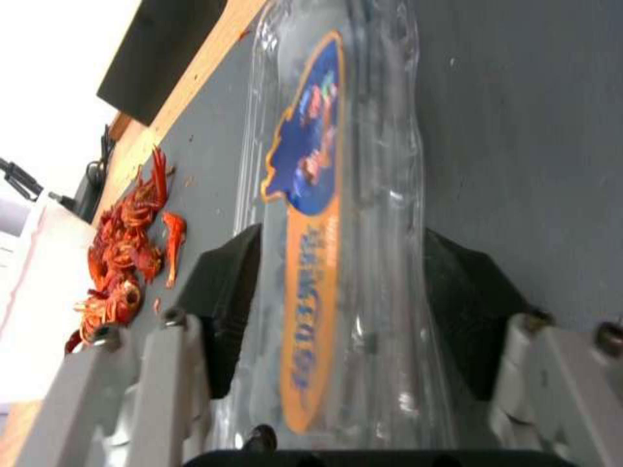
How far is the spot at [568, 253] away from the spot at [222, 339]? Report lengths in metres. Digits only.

0.104

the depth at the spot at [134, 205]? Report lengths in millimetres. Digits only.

350

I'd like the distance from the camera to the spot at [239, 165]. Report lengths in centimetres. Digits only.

25.3

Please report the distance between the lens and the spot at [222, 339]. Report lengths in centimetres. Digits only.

8.4

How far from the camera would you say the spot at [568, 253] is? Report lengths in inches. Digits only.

3.7

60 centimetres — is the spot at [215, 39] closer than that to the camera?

Yes

